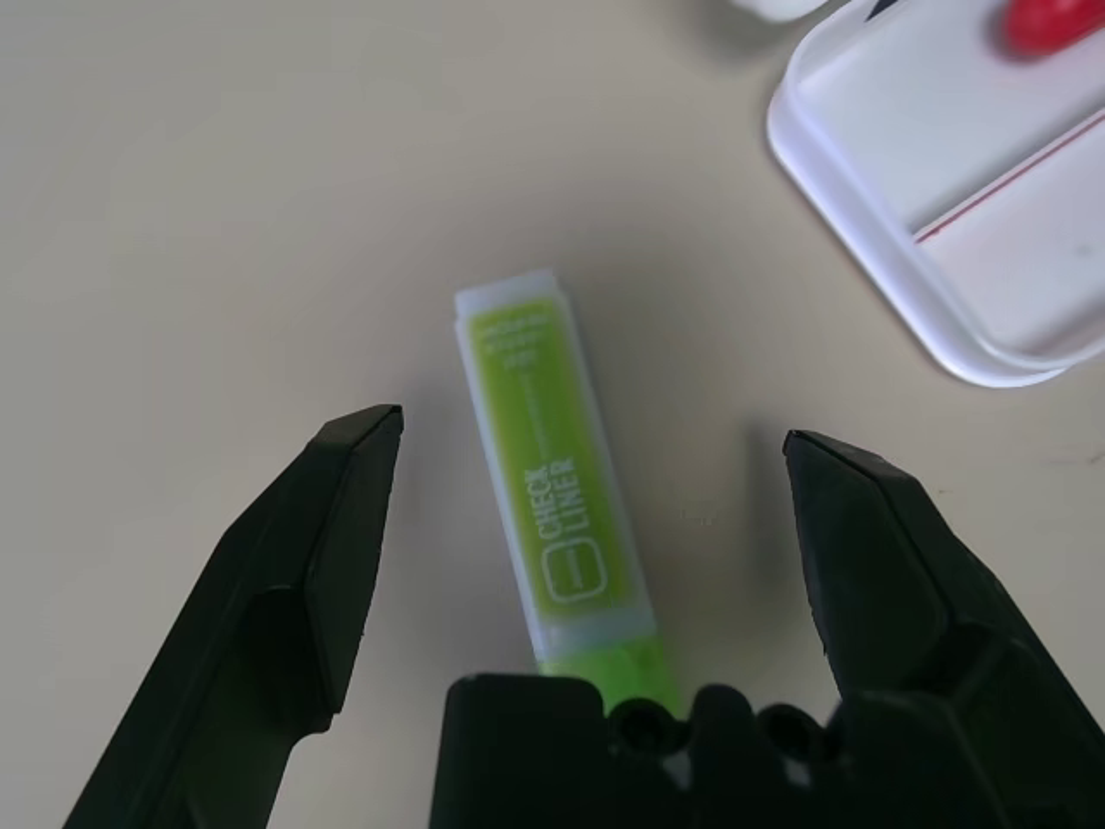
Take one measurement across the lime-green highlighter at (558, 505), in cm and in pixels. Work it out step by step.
Physical size ≈ 2.3 cm
Edges: (503, 521), (616, 490)
Size in the image = sqrt((616 - 503)^2 + (521 - 490)^2) = 117 px
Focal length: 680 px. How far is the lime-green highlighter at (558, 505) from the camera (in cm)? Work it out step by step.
Depth = focal length * physical size / size in the image = 680 * 2.3 / 117 = 13.4 cm
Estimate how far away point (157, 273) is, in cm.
16.3
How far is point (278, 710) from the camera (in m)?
0.08
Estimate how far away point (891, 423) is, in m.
0.14
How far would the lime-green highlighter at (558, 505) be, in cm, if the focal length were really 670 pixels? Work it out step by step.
Depth = focal length * physical size / size in the image = 670 * 2.3 / 117 = 13.2 cm
